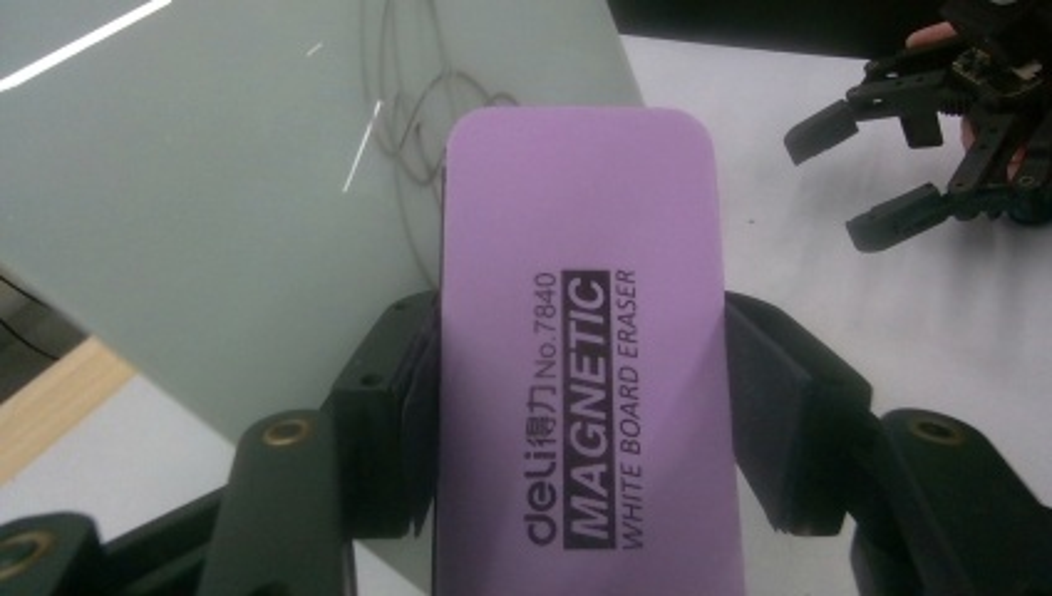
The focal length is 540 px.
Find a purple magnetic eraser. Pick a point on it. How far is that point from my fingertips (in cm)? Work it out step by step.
Where the fingertips would meet: at (572, 334), depth: about 11.4 cm
Purple magnetic eraser: at (589, 497), depth: about 7.7 cm
Ahead = object depth - fingertip depth = 7.7 - 11.4 = -3.7 cm
Right of the fingertips: about -0.1 cm
Down from the fingertips: about 2.1 cm
Total distance = sqrt(ahead^2 + right^2 + down^2) = sqrt((-3.7)^2 + (-0.1)^2 + 2.1^2) = 4.3 cm
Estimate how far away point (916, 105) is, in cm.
29.8
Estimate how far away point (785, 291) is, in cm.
31.9
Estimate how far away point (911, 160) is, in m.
0.377
